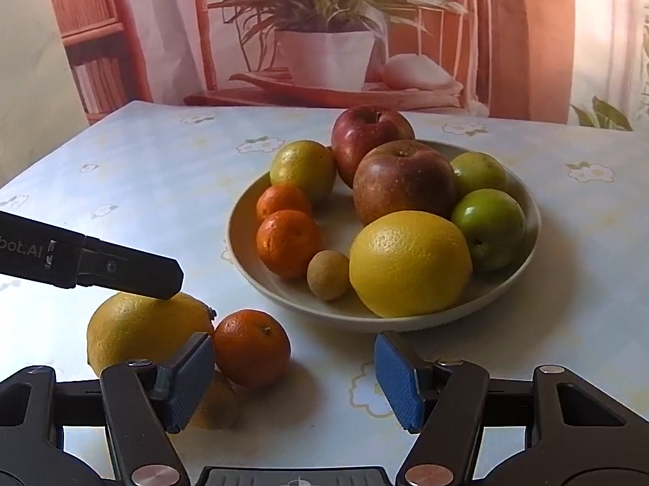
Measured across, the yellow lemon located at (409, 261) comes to 6 cm.
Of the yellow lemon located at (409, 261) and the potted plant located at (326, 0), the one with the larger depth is the potted plant.
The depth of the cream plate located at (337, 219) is 32 cm.
